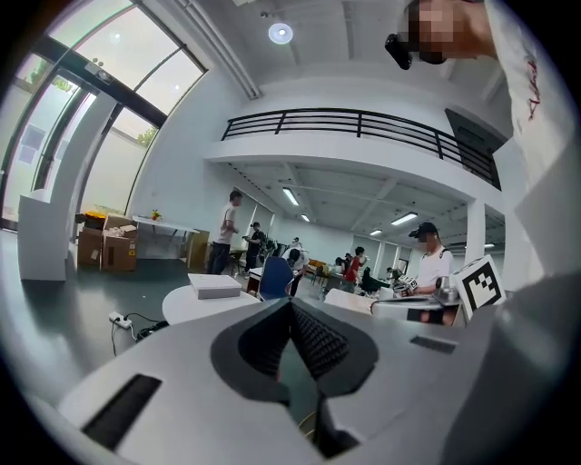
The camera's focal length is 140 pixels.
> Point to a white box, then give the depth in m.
(216, 285), 0.64m
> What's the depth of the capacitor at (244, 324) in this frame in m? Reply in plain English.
I don't see a capacitor.
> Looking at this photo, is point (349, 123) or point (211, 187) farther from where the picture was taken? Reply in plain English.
Point (211, 187), it's more distant.
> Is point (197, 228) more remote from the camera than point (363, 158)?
yes
